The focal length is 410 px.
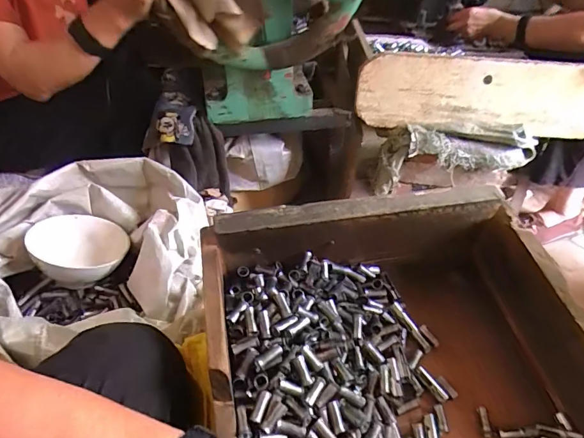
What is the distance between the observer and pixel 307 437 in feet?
1.075

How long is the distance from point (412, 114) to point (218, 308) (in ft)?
2.391

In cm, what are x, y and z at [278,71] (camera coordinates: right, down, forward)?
(-2.6, -28.6, 82.0)

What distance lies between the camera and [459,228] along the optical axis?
462 millimetres

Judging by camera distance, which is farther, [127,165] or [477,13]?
[477,13]

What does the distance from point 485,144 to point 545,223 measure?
531 millimetres

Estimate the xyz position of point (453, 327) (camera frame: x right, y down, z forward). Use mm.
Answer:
(205, 138, 516)

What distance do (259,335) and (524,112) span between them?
0.838 m

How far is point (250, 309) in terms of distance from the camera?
378 mm

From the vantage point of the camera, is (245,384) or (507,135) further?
(507,135)

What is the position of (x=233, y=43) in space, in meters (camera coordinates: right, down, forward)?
(-0.097, -0.292, 0.702)

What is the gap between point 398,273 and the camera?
51.2 centimetres

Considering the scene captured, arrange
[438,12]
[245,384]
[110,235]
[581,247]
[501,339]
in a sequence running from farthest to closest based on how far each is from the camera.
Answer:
[438,12], [581,247], [110,235], [501,339], [245,384]

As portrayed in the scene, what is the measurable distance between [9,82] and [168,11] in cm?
32.3

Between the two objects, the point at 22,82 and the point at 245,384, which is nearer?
the point at 245,384

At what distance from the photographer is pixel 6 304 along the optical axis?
0.571 m

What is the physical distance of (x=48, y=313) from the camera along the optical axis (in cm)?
61.9

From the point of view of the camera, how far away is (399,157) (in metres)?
0.909

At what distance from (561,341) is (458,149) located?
518 millimetres

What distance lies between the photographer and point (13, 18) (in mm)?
685

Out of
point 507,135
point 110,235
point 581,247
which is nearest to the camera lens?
point 110,235

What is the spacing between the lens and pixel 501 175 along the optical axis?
0.926 metres

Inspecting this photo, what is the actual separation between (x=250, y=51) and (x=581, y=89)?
70.3 centimetres
